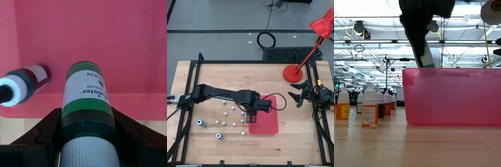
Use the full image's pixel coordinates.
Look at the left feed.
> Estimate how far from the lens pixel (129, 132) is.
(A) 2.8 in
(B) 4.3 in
A
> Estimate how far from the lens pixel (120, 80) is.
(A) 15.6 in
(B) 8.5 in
B
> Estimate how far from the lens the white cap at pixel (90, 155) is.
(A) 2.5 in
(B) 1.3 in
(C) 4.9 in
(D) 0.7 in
A
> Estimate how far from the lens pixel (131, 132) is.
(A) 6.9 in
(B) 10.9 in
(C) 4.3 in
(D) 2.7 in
D
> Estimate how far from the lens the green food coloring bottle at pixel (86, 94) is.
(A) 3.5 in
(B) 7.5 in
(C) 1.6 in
A
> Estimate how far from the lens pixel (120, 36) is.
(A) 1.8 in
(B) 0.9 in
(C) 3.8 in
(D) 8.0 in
D
